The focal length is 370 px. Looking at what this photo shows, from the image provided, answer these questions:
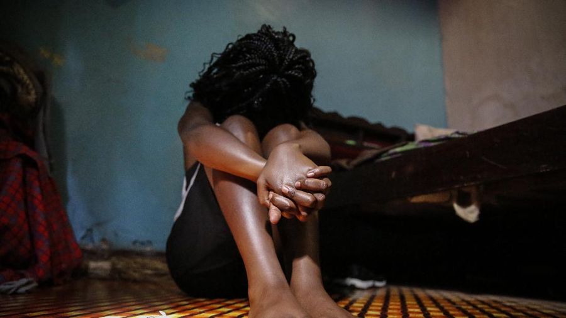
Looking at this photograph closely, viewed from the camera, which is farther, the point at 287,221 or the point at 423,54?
the point at 423,54

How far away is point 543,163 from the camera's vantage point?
33.0 inches

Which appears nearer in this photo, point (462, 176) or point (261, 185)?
point (261, 185)

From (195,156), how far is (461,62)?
6.89ft

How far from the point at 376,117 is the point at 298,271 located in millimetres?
1657

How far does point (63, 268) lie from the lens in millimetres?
1218

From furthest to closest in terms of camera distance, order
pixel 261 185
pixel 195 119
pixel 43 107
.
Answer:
pixel 43 107
pixel 195 119
pixel 261 185

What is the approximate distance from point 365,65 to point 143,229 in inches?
59.8

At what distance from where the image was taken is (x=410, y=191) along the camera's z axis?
1.12 metres

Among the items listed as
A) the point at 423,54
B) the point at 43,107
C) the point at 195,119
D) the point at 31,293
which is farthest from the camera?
the point at 423,54

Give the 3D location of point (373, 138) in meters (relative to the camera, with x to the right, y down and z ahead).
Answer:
(0.51, -0.12, 2.07)

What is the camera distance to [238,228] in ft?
2.18

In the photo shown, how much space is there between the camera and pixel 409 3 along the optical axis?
235 cm

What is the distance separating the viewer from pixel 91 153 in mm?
1503

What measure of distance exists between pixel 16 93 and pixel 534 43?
224 centimetres

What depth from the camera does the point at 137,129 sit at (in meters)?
1.58

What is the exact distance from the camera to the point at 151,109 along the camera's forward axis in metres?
1.61

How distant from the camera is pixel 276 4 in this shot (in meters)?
1.91

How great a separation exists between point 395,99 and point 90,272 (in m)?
1.83

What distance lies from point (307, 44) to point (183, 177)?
1004mm

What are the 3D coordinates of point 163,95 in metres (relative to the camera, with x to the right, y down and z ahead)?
(-0.53, -0.28, 1.64)

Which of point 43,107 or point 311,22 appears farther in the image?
point 311,22

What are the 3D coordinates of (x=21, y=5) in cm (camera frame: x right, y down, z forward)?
(-105, -62, 147)
